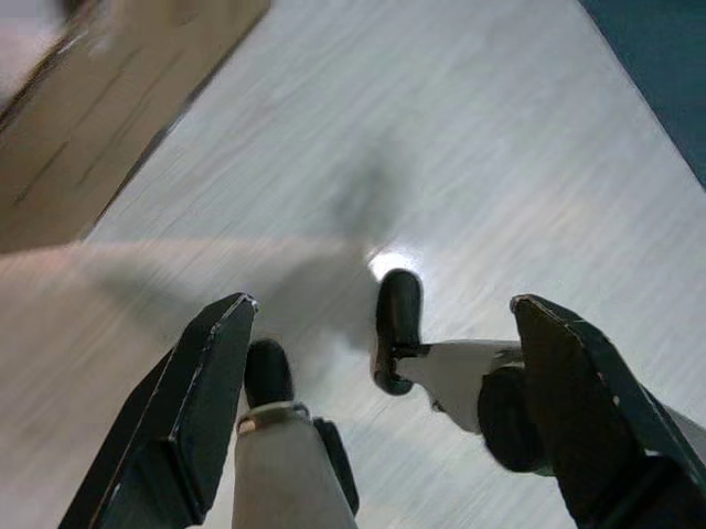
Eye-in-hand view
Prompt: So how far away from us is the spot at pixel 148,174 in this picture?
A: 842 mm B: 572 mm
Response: B

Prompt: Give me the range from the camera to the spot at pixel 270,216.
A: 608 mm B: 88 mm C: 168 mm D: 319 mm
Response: A

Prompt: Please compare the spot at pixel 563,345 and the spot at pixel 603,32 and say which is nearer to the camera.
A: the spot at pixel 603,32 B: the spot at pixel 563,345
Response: B

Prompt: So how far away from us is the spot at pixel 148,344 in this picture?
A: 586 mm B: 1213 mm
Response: A

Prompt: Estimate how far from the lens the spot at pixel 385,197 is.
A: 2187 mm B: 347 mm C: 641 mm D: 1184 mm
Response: C

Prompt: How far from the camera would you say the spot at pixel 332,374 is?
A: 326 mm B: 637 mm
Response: B

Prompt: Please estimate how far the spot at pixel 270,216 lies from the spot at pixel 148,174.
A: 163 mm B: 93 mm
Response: A

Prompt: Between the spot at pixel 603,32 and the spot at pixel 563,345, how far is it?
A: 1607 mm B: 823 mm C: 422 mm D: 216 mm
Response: B

